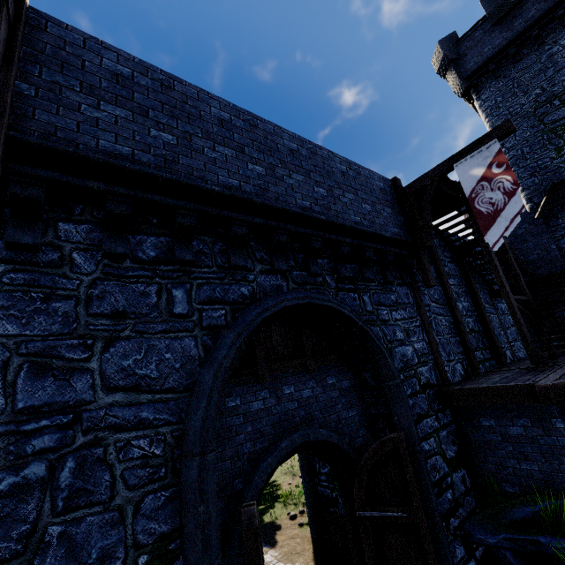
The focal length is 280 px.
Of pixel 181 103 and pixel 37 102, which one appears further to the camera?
pixel 181 103

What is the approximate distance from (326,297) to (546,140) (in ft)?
55.3

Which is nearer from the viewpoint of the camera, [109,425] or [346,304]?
[109,425]

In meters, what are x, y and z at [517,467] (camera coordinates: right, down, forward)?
(5.73, 4.51, 6.88)

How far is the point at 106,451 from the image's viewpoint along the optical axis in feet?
11.1

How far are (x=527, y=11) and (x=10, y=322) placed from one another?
82.3 ft

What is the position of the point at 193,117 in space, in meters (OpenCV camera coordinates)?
(-1.70, -3.16, 5.42)

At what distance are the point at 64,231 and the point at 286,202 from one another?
3.98 meters

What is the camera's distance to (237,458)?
16.9 ft

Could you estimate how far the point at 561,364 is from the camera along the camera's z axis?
857 centimetres

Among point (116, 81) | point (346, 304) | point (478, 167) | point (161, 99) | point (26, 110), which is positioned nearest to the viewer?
point (26, 110)

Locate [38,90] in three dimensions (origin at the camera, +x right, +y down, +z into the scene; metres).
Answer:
(-3.36, -2.64, 3.88)

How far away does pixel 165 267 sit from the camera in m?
4.59

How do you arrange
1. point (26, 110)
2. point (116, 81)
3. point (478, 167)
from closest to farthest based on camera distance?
point (26, 110) < point (116, 81) < point (478, 167)

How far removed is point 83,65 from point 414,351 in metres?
9.41

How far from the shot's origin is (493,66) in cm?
1631

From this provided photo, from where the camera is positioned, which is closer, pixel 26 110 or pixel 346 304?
pixel 26 110

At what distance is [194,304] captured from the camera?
4.67 metres

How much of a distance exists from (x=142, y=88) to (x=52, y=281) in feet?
12.0

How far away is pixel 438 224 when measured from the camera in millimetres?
11328

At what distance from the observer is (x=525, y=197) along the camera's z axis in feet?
49.8

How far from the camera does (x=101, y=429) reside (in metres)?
3.43

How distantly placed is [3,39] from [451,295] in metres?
12.3
